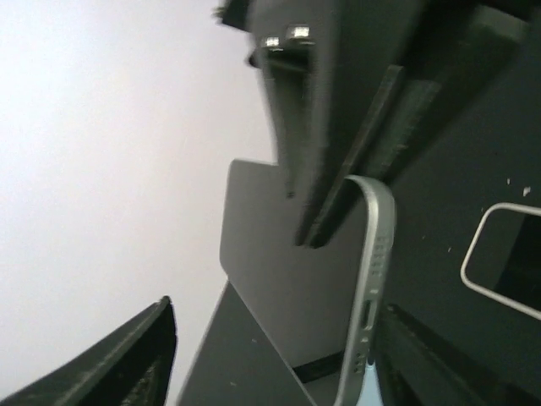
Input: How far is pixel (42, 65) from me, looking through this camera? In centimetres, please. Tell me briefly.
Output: In this image, the depth of pixel (42, 65) is roughly 50.9 cm.
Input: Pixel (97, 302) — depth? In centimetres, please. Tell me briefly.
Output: From the lens, pixel (97, 302) is about 62.2 cm away.
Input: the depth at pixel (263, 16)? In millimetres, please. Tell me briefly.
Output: The estimated depth of pixel (263, 16) from the camera is 105 mm.
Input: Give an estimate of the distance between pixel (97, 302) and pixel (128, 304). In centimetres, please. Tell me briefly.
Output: From pixel (97, 302) to pixel (128, 304) it is 5.7 cm.
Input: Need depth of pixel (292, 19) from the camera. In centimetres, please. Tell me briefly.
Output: The distance between the lens and pixel (292, 19) is 8.8 cm.
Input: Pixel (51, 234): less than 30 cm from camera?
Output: no
